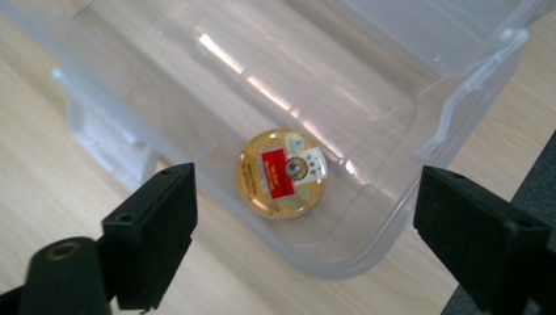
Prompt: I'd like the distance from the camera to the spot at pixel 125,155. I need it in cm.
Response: Approximately 18.5cm

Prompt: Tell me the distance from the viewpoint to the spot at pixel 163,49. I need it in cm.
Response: Approximately 26.6cm

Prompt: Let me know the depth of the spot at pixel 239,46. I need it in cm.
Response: Approximately 26.9cm

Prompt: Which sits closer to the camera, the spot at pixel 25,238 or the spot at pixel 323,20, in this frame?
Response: The spot at pixel 25,238

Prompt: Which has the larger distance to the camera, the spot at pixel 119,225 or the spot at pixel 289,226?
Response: The spot at pixel 289,226

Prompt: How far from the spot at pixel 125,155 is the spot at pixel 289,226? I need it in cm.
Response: Approximately 13.4cm

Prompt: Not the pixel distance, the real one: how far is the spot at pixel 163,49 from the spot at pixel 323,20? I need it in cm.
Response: Approximately 15.6cm

